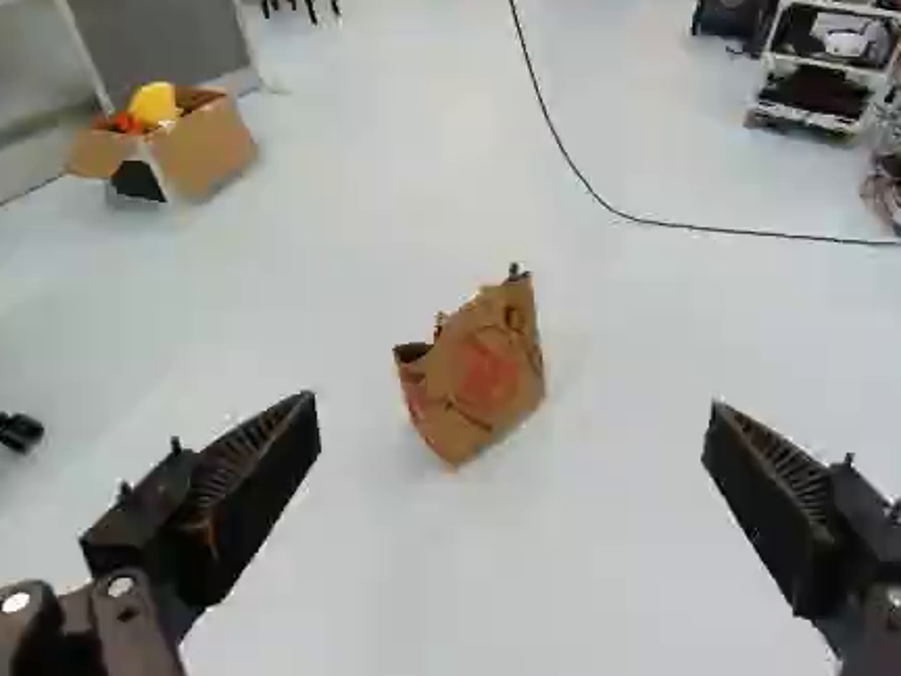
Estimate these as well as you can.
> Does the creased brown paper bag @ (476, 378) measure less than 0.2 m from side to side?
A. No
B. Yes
A. No
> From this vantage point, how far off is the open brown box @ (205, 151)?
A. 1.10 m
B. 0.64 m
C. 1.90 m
C. 1.90 m
